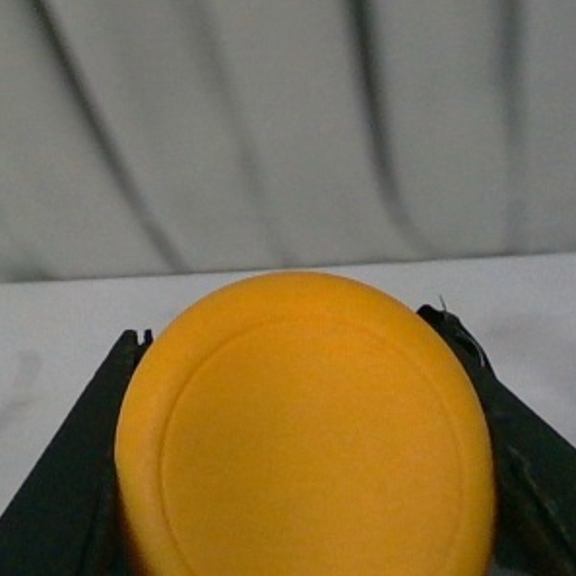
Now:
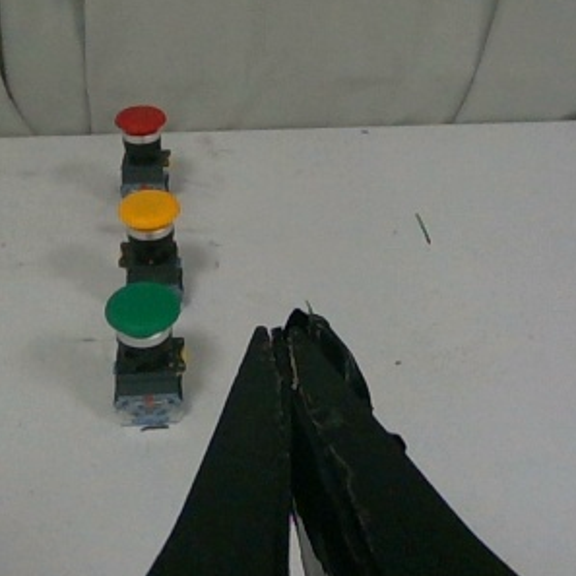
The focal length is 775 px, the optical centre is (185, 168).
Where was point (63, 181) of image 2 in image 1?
[501, 353]
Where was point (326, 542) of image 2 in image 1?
on the gripper
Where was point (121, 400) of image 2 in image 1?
out of view
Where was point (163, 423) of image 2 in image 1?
out of view
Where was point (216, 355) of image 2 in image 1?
out of view
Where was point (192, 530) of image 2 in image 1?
on the gripper
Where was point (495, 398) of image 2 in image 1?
out of view
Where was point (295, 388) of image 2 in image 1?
on the gripper
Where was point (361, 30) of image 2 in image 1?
out of view
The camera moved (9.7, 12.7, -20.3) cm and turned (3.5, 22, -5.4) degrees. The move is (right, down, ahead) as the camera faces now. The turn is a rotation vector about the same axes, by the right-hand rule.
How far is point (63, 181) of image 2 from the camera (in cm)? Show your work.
Same point in image 1: (501, 353)
Lens distortion: small
With the camera's turn undone = (501, 353) rotated by (-3.5, -22, 5.4) degrees = (171, 403)
Shift in y = 403 - 181 = 222 px
Pixels from centre = 403 - 168 = 235 px
Depth = (focal length * move down - pixels from centre * move ahead) / shift = (775 * 12.7 - 235 * (-20.3)) / 222 = (9842.5 - (-4770.5)) / 222 = 14613 / 222 = 65.8 cm
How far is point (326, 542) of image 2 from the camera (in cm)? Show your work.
Same point in image 1: it moves with the camera, so can't triangulate
Estimated depth ≈ 7.9 cm
